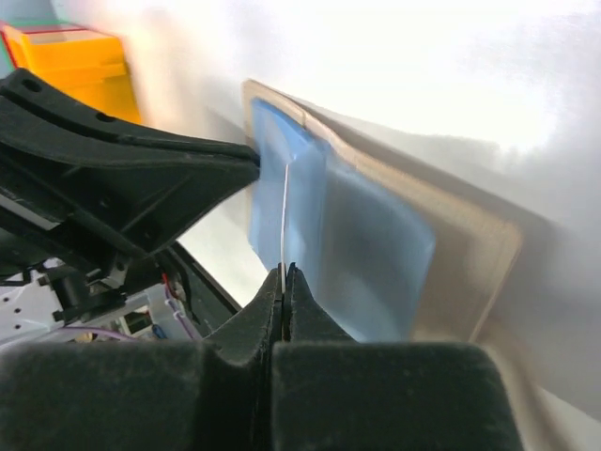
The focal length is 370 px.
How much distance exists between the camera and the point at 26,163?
161 millimetres

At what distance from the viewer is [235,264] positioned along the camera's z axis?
0.314 m

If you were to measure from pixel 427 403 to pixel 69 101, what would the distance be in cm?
21.2

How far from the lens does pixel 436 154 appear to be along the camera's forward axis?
0.122 meters

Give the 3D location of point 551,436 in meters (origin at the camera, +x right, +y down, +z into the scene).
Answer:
(0.085, 0.072, 0.125)

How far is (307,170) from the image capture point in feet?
0.537

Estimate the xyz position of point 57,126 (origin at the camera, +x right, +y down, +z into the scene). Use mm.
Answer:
(-115, -48, 171)

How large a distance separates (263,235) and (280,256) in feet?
0.070

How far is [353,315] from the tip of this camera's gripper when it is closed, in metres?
0.041

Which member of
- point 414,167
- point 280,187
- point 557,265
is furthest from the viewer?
point 280,187

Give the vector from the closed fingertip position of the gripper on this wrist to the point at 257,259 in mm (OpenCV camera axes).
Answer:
(-27, 4, 123)

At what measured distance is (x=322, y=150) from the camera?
0.512 ft

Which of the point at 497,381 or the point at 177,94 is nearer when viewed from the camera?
the point at 497,381

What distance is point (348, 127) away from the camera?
0.150 m

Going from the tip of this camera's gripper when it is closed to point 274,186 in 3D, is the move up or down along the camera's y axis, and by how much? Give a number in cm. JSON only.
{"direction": "up", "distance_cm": 4.1}

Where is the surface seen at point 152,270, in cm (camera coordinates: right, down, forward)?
(-21.6, 6.1, 52.8)

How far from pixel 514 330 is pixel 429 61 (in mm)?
91

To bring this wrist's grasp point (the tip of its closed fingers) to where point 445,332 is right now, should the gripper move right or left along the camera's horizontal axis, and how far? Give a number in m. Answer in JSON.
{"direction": "right", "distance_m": 0.059}

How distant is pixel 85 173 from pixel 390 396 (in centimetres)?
18.8

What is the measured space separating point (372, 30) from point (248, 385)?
0.395 ft

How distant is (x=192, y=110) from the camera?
26.8cm

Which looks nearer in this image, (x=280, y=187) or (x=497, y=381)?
(x=497, y=381)

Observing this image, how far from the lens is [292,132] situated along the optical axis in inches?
6.49

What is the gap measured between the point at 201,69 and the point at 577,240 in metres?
0.222

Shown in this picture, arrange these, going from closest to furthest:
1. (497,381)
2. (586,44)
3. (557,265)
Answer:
(497,381), (586,44), (557,265)

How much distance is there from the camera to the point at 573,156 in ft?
0.298

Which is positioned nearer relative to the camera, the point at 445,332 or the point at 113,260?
the point at 445,332
